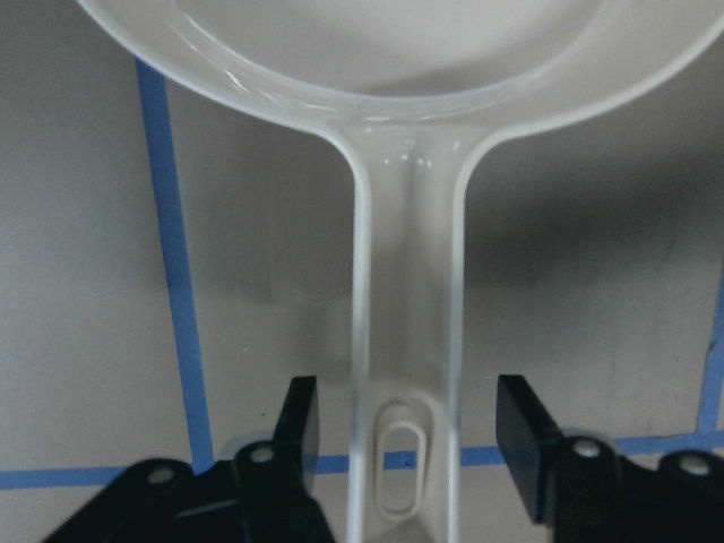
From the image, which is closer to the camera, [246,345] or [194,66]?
[194,66]

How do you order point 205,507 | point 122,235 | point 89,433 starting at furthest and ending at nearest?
point 89,433, point 122,235, point 205,507

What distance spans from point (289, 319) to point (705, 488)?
6.41 inches

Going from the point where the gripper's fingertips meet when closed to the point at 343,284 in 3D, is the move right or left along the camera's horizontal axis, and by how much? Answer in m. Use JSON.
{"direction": "left", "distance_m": 0.023}

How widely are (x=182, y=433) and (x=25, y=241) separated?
104 mm

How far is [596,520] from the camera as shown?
79mm

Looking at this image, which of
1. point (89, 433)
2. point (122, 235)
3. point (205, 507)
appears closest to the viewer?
point (205, 507)

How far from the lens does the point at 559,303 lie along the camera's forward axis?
0.755 ft

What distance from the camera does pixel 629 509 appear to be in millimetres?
81

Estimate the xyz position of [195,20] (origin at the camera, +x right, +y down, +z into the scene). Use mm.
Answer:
(-60, -85, 179)

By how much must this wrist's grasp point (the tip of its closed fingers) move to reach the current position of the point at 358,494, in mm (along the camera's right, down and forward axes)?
(-15, 29, 1)

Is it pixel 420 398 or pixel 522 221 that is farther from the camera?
pixel 522 221

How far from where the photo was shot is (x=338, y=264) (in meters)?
0.220

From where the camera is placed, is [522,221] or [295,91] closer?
[295,91]

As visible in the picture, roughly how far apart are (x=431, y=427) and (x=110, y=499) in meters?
0.102

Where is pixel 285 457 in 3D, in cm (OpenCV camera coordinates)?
(-1.8, 3.9, 10.9)

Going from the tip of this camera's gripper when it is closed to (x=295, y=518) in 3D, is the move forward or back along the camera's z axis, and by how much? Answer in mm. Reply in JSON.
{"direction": "back", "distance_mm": 79}

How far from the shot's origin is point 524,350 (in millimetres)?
235

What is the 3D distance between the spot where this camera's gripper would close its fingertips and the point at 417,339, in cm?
1.9

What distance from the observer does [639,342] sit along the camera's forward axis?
0.238 m

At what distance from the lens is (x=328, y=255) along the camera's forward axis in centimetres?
21.9

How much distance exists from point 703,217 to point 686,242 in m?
0.012

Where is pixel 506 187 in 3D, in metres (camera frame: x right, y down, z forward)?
(0.055, -0.034, 0.215)

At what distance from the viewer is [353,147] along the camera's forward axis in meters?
0.160

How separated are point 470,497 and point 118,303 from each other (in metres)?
0.184

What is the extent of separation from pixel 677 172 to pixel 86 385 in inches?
10.45

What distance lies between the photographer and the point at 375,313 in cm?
16.7
